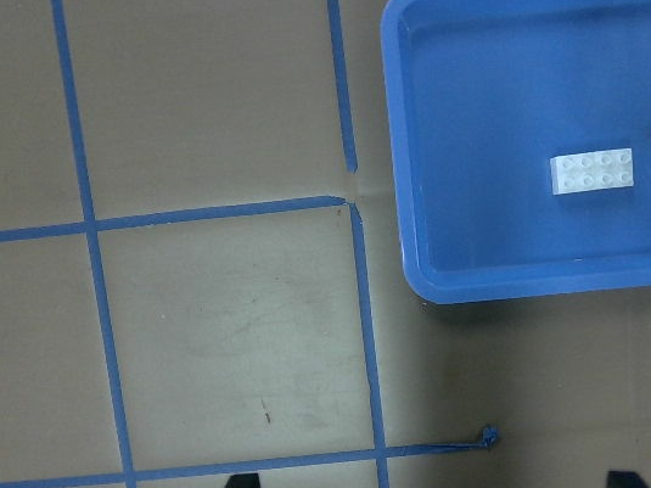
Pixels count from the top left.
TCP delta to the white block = Right: 0.167 m, then up: 0.111 m, then forward: 0.341 m.
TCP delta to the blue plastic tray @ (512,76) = Right: 0.090 m, then up: 0.194 m, then forward: 0.359 m.
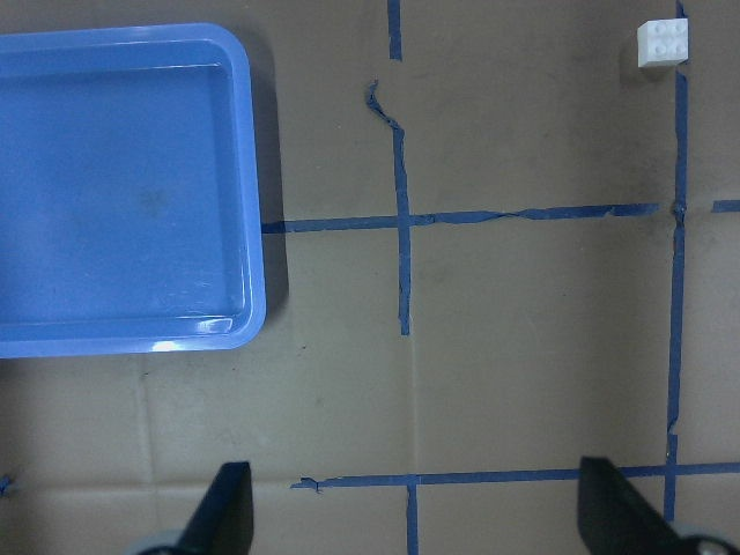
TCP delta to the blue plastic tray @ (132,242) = Left: 0.226 m, then up: 0.054 m, then forward: 0.324 m.
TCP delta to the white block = Right: 0.218 m, then up: 0.218 m, then forward: 0.292 m.
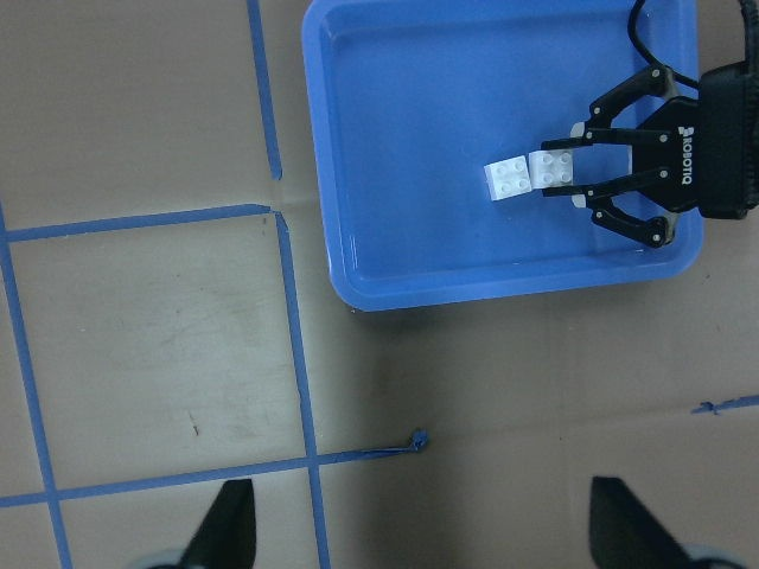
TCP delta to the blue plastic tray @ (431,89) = Right: 0.028 m, then up: 0.194 m, then forward: 0.351 m.
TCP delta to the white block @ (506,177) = Right: 0.094 m, then up: 0.116 m, then forward: 0.338 m.
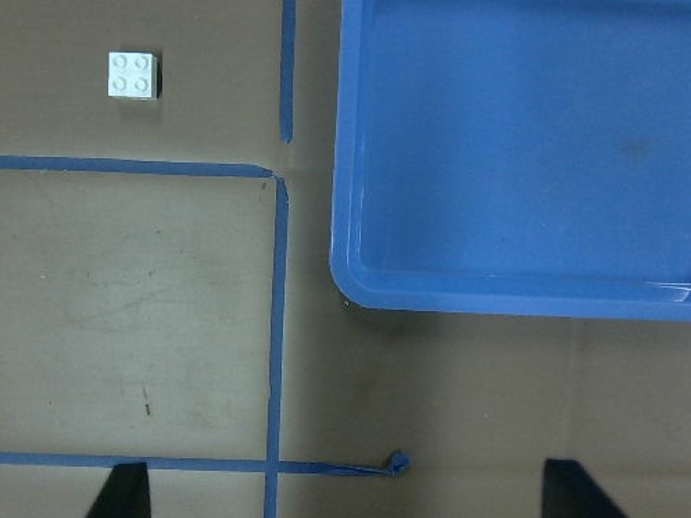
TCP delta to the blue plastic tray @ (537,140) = Right: 0.170 m, then up: 0.093 m, then forward: 0.355 m.
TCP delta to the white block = Left: 0.139 m, then up: 0.145 m, then forward: 0.333 m.
